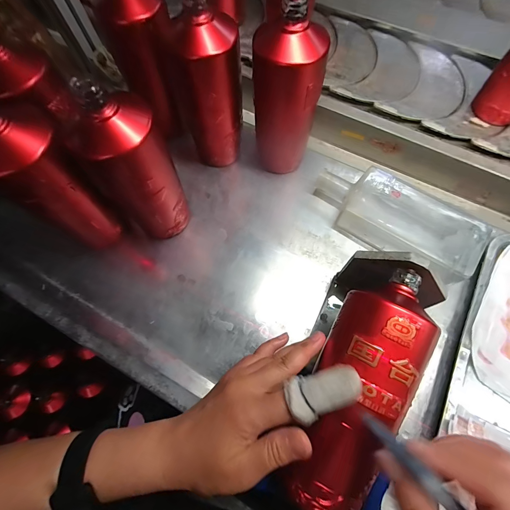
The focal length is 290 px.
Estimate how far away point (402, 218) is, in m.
0.372
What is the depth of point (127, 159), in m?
0.299
